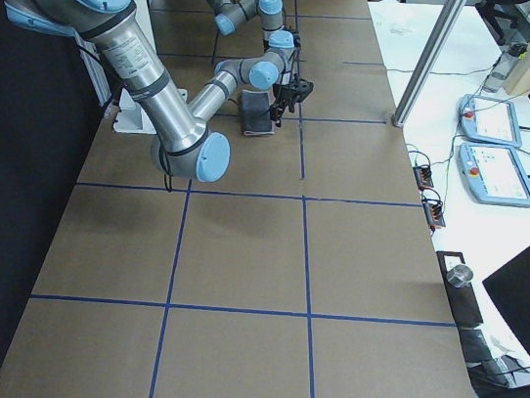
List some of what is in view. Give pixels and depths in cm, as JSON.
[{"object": "silver metal cylinder", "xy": [460, 275], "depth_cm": 108.5}, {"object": "black flat plate", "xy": [463, 302], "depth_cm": 106.4}, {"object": "black monitor", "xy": [520, 288], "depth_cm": 88.1}]
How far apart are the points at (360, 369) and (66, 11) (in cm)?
101.0
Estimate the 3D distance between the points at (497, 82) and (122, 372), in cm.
190.5
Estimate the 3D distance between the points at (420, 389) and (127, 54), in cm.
101.3
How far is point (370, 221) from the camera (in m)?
1.18
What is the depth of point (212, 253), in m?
1.11
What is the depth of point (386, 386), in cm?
90.2
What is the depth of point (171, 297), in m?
1.03
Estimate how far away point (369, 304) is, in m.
1.03
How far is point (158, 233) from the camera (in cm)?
115.4
